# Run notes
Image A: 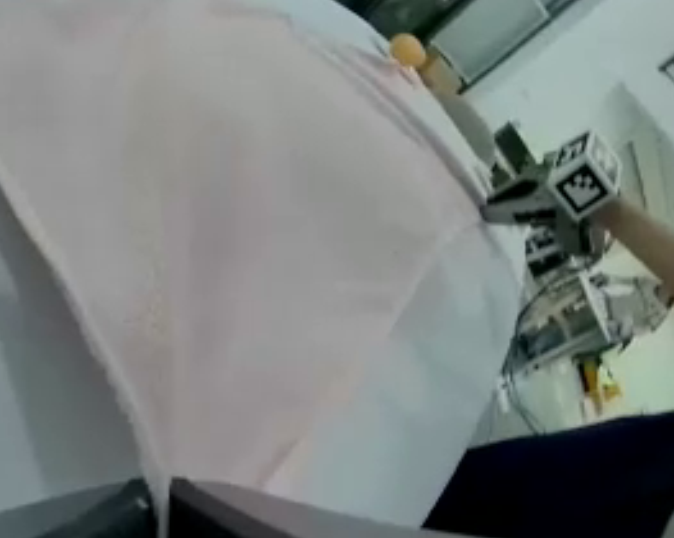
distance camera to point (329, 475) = 16.5 cm
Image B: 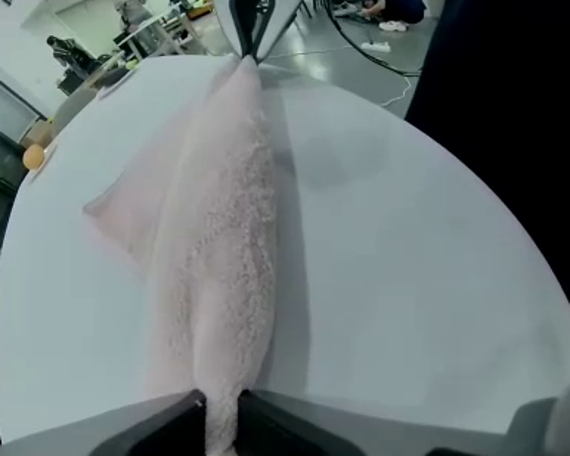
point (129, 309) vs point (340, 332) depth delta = 2.0 cm
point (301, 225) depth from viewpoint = 15.7 cm
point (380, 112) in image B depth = 20.9 cm
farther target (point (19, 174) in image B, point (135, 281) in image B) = point (19, 174) in image B
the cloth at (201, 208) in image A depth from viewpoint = 17.3 cm
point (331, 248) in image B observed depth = 14.6 cm
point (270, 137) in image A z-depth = 24.5 cm
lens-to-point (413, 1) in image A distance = 355.4 cm
